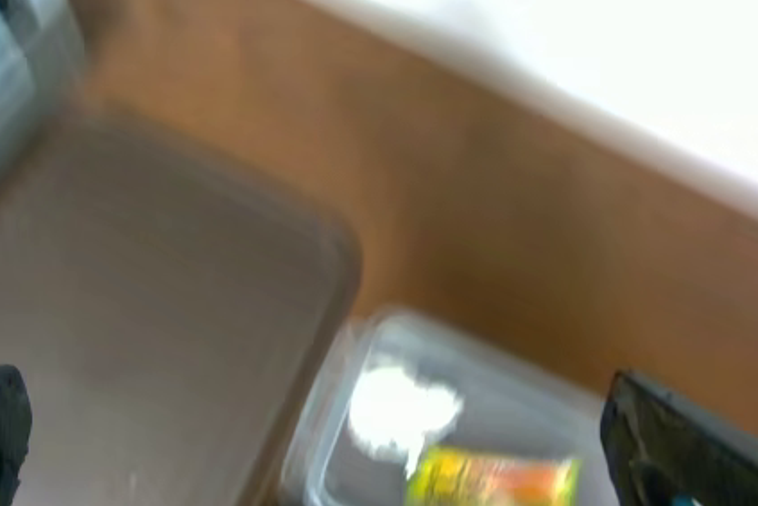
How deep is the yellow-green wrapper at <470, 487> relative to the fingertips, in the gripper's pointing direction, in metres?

0.234 metres

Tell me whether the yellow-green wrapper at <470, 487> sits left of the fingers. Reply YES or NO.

NO

